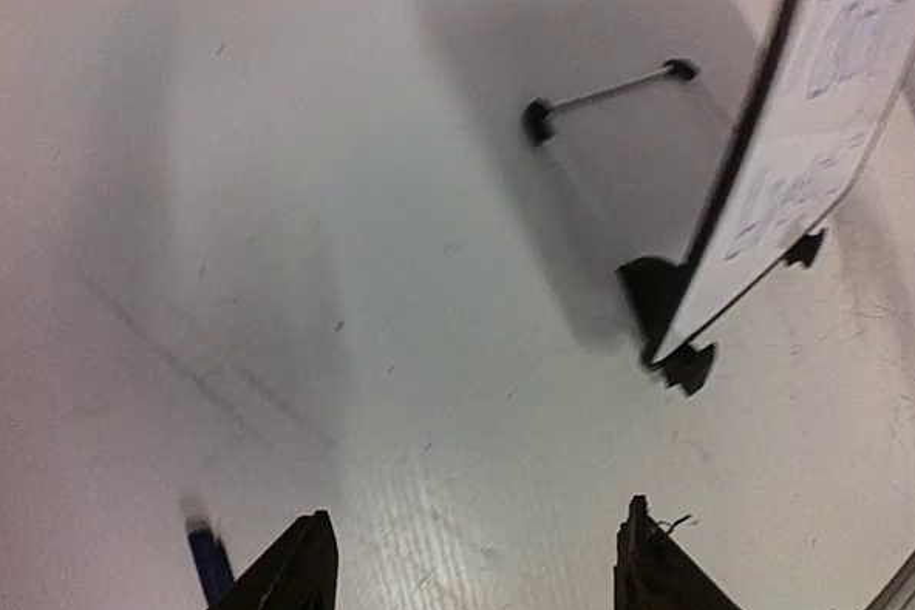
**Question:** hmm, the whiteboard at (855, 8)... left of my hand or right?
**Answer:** Pretty sure it's right.

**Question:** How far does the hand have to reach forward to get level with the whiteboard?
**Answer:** 10.4 centimetres.

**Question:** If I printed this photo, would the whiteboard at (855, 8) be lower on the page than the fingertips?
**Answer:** No.

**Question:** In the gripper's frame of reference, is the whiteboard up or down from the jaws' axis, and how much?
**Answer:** Target offset 11.3 centimetres up.

